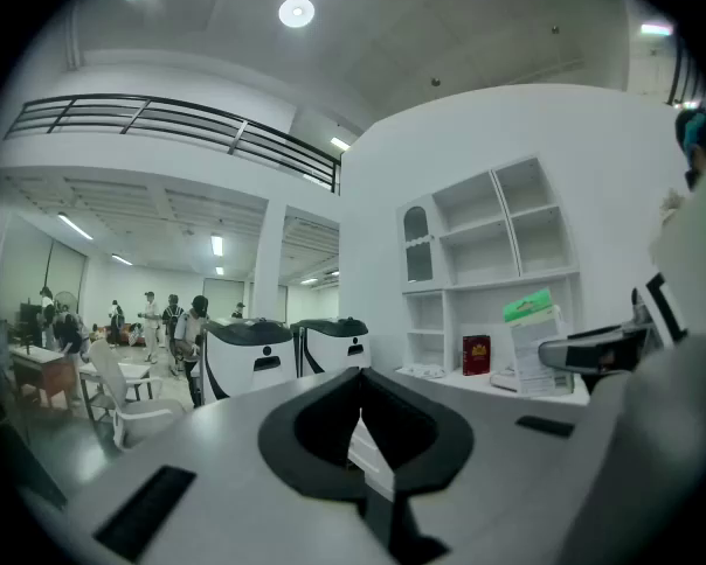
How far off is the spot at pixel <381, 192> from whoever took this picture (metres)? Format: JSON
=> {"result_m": 1.80}
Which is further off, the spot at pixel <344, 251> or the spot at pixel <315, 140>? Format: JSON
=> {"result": "spot at pixel <315, 140>"}
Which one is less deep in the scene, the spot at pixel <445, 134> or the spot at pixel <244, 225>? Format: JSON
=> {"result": "spot at pixel <445, 134>"}
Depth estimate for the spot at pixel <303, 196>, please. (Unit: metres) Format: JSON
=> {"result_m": 2.10}
